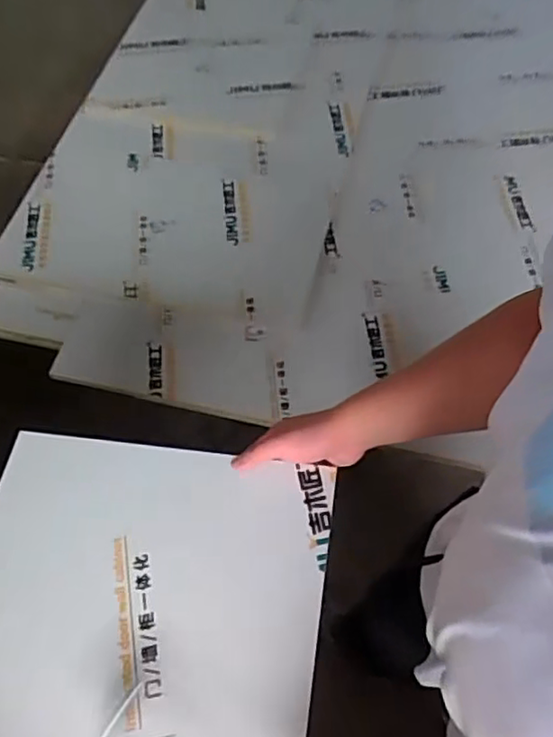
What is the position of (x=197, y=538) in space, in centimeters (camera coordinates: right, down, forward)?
(-8.6, 18.6, 67.9)

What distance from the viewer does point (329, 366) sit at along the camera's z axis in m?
1.291

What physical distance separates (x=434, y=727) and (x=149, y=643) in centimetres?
88.9

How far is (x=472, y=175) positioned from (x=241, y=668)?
1.357m

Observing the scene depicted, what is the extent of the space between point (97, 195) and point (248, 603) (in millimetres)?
1152

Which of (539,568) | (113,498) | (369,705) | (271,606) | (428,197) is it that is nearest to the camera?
(539,568)

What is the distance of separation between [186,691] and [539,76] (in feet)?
6.193

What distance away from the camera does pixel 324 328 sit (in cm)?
132.2

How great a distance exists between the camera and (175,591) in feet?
2.115

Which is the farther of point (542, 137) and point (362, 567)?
point (542, 137)

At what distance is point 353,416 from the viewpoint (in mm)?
631

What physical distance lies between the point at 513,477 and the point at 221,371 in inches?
37.38

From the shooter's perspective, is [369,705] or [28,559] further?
[369,705]

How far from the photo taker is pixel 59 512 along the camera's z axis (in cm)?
69.4

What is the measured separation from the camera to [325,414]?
26.17 inches

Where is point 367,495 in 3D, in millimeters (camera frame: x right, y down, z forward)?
(190, 265, 1300)

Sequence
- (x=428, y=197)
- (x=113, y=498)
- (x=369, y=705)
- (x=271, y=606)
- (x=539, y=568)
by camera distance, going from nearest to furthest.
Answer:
(x=539, y=568) → (x=271, y=606) → (x=113, y=498) → (x=369, y=705) → (x=428, y=197)

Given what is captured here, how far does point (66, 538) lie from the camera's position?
0.680 m

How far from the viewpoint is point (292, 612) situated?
621mm

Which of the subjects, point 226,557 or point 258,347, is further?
point 258,347

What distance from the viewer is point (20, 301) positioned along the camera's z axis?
1.356 meters

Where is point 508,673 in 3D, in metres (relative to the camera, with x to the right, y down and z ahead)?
(0.127, 0.167, 0.332)

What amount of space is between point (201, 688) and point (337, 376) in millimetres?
785
